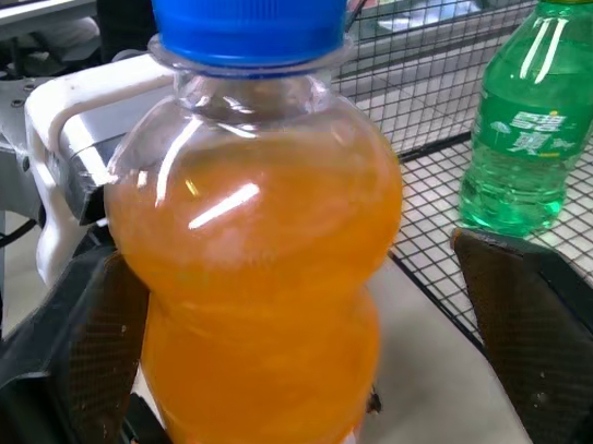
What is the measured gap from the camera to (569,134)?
23.6cm

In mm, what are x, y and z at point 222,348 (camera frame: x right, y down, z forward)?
(-14, 25, 83)

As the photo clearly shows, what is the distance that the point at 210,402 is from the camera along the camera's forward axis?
0.306 feet

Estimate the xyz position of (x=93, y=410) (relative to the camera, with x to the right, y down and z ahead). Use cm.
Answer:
(-3.1, 2.9, 6.4)

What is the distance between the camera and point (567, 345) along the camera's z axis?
6.7cm

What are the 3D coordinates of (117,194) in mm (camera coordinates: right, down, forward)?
(-34, -5, 79)

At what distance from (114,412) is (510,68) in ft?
0.81

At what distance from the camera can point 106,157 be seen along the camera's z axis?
9.6 centimetres

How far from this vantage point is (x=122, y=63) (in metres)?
0.11

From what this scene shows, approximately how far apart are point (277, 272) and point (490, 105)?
224 millimetres

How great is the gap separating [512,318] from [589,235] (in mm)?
265

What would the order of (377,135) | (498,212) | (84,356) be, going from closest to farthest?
(84,356), (377,135), (498,212)

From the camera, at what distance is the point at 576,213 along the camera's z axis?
1.022ft

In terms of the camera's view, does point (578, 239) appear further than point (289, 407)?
Yes

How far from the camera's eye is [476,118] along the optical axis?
26.7 cm

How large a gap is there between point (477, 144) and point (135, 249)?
0.25 m

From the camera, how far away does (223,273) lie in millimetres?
68

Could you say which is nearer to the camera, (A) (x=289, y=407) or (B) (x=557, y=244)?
(A) (x=289, y=407)

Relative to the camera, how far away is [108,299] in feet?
0.23

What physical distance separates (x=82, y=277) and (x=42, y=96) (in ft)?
0.21

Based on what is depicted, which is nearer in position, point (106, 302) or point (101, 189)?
point (106, 302)

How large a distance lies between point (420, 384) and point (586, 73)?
0.18 metres

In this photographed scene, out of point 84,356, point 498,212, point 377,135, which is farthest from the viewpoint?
point 498,212
